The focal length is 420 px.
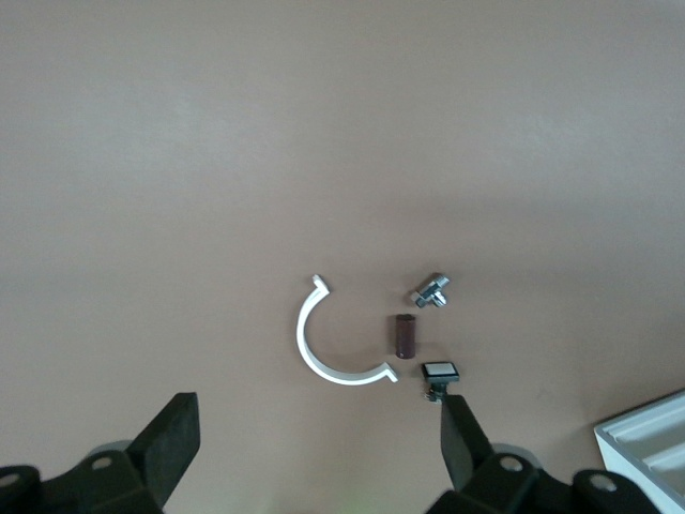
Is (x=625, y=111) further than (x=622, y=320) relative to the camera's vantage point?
No

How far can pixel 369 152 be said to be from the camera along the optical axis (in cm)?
57.0

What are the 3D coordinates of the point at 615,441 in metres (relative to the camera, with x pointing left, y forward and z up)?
(-0.418, 0.636, -0.279)

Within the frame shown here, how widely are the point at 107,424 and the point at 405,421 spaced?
46.5cm

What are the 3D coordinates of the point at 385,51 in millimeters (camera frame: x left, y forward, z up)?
(-53, 543, 276)

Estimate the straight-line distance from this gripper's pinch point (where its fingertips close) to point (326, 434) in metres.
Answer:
0.542

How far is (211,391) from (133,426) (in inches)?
5.40

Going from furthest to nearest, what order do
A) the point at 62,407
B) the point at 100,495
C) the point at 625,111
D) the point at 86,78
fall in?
the point at 62,407 → the point at 625,111 → the point at 86,78 → the point at 100,495

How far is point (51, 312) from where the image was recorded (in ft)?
1.950

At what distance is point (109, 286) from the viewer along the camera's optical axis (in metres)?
0.591

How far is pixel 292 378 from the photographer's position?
63.8 centimetres

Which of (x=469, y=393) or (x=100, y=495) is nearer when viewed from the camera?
(x=100, y=495)

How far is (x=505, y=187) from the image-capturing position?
0.591m

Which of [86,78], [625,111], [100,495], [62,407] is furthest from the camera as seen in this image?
[62,407]

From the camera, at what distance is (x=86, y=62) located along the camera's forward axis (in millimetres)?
526

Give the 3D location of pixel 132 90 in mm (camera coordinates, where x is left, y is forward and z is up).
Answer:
(278, 536, 223)

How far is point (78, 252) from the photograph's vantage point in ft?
1.896

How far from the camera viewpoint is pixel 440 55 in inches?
21.56

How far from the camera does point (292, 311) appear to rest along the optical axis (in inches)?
24.16

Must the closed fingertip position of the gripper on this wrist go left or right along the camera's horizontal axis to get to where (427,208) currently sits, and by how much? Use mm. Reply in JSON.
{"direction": "right", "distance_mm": 127}

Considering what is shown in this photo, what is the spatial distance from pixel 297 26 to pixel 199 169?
226mm

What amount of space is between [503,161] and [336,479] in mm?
563

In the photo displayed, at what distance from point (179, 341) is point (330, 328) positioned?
0.738 ft

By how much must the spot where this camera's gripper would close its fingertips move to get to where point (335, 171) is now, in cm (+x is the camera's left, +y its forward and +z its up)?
(0.4, 40.9, 18.6)

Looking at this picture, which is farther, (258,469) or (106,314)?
(258,469)

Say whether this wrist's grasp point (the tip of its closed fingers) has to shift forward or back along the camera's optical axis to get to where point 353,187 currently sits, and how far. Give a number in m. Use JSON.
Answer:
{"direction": "forward", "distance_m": 0.415}

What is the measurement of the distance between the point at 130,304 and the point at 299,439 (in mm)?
332
